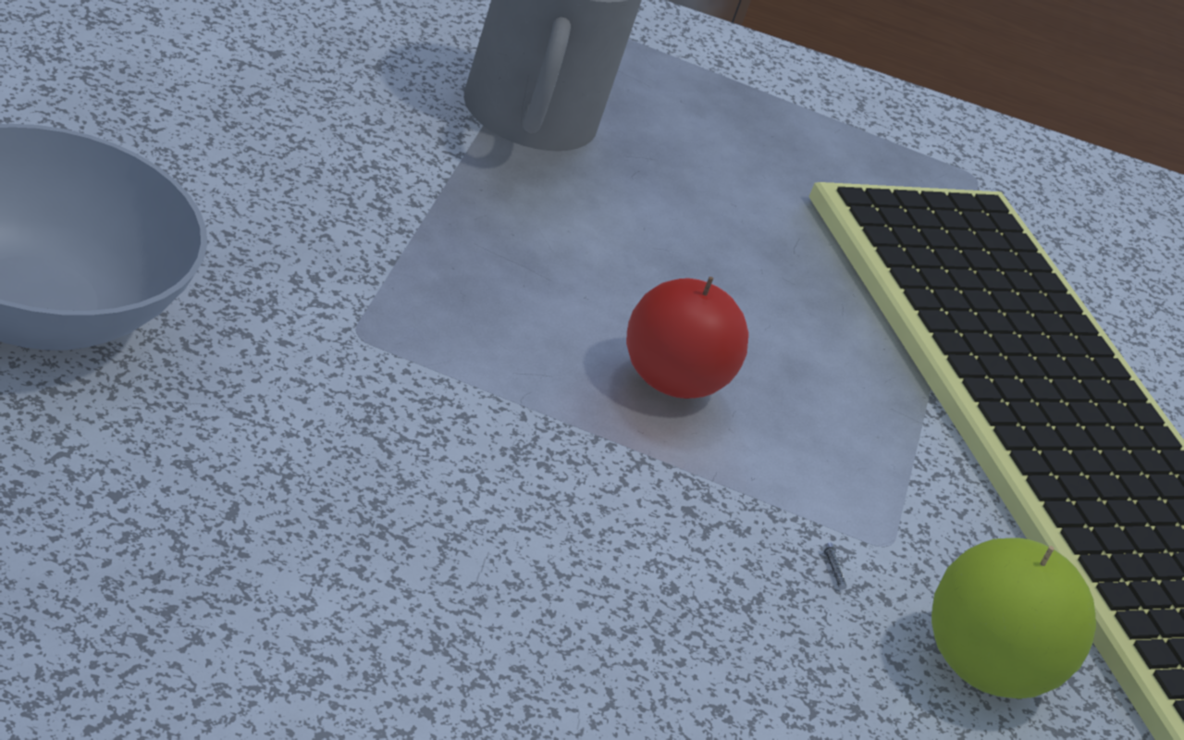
### What's the range from the camera to the bolt near x=834, y=564 (feet)? Leave out the unit.
3.6

### the mug near x=548, y=68 further than 1.9 feet from cam
Yes

### Looking at this photo, what's the depth of the keyboard near x=1038, y=409 (feet)? Leave out the unit.
4.0

### Work out how far point x=1139, y=55 is from the camera's viewpoint. Give it in feet. Leave out the unit.
11.3

